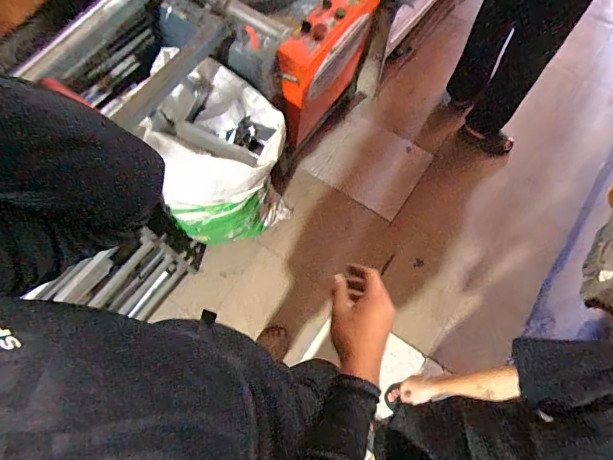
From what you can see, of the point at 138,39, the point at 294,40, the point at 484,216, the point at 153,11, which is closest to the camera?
the point at 294,40

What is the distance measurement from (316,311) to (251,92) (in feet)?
3.110

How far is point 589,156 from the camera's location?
70.26 inches

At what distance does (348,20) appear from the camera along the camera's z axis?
1.236 m

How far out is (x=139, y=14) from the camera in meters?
1.317

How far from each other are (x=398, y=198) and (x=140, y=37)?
4.233ft

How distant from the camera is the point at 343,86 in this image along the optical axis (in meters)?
1.810

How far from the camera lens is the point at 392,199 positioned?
1895 millimetres

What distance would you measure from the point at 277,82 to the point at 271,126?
14.7 cm

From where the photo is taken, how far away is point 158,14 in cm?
129.8

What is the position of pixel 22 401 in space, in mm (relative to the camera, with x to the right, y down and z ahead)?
(-161, 97, 219)

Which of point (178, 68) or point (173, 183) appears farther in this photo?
point (173, 183)

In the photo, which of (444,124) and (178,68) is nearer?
(178,68)

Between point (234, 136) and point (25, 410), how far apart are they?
1.123 m

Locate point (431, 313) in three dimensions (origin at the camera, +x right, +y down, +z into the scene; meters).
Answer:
(0.544, 0.364, 1.672)

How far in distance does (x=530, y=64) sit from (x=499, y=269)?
36.08 inches

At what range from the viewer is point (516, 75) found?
1.755 meters

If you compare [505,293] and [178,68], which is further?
[505,293]

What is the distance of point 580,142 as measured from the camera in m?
1.829

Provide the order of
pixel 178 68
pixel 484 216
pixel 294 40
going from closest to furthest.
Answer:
pixel 178 68
pixel 294 40
pixel 484 216

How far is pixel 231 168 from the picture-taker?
3.717 ft

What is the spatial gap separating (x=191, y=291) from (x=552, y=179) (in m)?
1.767

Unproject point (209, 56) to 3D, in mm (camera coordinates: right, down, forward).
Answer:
(-312, -559, 1239)
